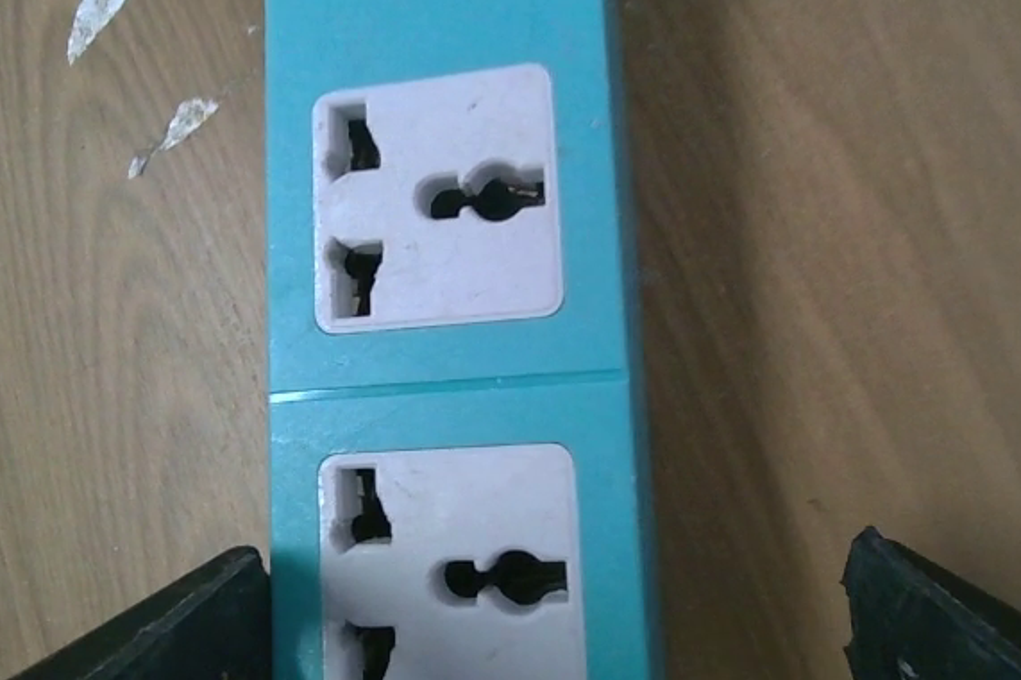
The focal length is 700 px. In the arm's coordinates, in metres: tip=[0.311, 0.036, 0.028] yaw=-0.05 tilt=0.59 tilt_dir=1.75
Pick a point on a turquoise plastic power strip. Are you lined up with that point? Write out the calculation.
Turquoise plastic power strip: at (464, 600)
Spot straight below the gripper: (564, 583)
Offset right in the picture ~ -0.012 m
Offset up in the picture ~ -0.001 m
Picture right, in the arm's axes = (cos(yaw), sin(yaw)) = (cos(-0.05), sin(-0.05)) = (0.999, -0.050)
Picture up, in the arm's axes = (-sin(yaw), cos(yaw)) = (0.050, 0.999)
Move = offset right * picture right + offset up * picture up = -0.012 * (0.999, -0.050) + (-0.001) * (0.050, 0.999) = (-0.012, 0.000) m
Goal = tip + move = (0.311, 0.036) + (-0.012, 0.000) = (0.299, 0.036) m
Length of the move = sqrt((-0.012)**2 + 0.000**2) = 0.012 m
Lined up (within 0.02 m)? 0.012 < 0.02, so yes
